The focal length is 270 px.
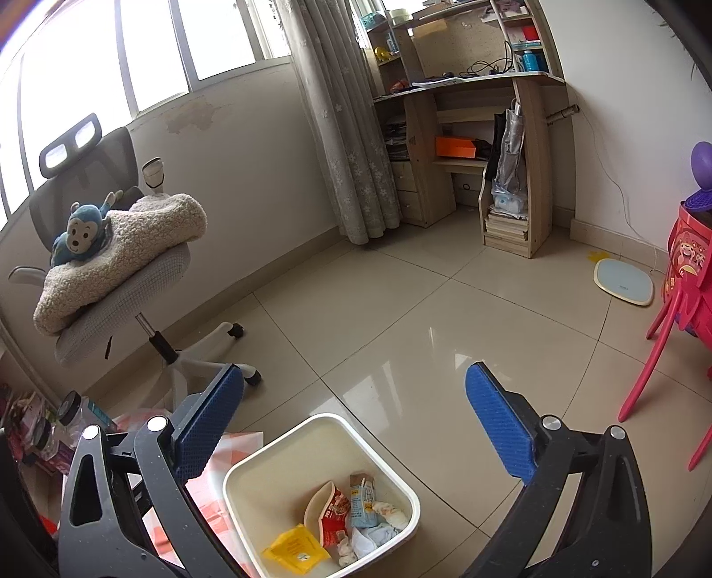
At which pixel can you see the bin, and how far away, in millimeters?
[321,420], 371 millimeters

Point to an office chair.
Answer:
[116, 284]

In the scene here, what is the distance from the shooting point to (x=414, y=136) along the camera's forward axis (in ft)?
3.833

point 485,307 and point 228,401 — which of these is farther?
point 485,307

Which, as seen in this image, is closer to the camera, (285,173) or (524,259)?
(524,259)

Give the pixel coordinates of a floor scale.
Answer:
(625, 286)

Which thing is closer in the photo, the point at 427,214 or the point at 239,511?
the point at 239,511

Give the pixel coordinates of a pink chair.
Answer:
[658,351]

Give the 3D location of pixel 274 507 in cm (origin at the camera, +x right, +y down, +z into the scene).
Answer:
(-14.6, 38.6, 36.0)

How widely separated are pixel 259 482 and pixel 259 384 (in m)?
0.506

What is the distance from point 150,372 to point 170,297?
0.401m

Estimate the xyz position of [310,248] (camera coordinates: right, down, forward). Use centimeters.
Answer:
(-25.1, -23.2, 148.0)

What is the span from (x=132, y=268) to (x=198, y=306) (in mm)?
852

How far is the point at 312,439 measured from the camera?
0.375 metres

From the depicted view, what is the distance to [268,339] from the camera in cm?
100.9

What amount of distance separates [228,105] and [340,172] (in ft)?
2.174

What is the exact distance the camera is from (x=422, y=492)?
44.7 centimetres

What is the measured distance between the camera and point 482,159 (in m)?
1.085

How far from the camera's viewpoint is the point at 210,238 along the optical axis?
1.179 m

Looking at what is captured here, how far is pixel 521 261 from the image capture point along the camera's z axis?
95.3cm

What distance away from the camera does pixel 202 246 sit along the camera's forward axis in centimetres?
116.8

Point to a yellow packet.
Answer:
(295, 549)
